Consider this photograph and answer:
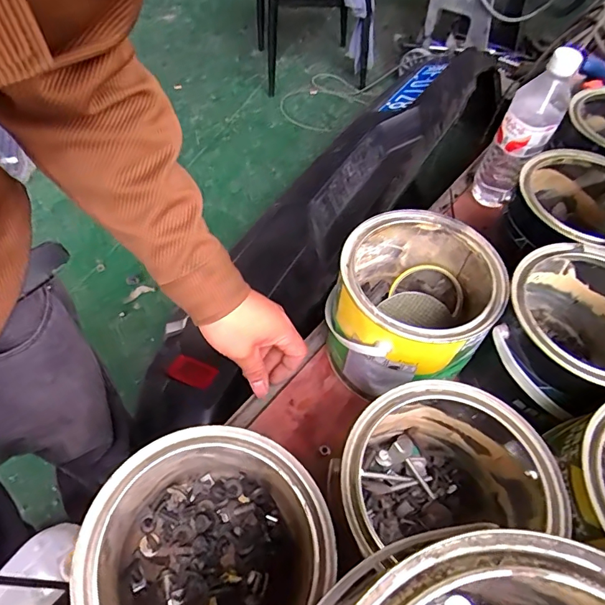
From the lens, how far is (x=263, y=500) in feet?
1.407

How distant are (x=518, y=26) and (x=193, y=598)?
2.356 metres

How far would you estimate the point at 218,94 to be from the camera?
2152mm

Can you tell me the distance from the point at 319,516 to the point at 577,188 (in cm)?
53.3

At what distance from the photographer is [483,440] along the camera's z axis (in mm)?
416

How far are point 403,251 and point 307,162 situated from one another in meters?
1.382

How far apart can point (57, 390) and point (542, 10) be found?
2.129m

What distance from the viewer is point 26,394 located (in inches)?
21.28

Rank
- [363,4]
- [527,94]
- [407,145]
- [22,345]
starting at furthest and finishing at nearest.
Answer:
1. [363,4]
2. [407,145]
3. [527,94]
4. [22,345]

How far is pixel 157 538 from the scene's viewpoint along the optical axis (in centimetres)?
41.1

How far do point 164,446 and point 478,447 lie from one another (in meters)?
0.287

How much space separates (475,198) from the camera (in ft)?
2.424

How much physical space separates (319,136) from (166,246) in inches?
64.53

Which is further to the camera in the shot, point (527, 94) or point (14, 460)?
point (14, 460)

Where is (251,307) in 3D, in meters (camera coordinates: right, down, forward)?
(-0.052, 0.005, 0.468)

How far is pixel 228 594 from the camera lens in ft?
1.269

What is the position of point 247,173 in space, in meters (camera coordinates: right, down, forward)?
(-0.226, -0.527, 1.867)

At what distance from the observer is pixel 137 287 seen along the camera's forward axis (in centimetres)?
146.8

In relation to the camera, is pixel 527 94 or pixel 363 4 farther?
pixel 363 4

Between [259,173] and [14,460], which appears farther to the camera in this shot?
[259,173]

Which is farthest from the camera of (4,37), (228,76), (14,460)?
(228,76)

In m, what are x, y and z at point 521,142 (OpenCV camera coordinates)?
(0.290, -0.211, 0.601)

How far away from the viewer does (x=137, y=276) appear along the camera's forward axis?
1.491 metres
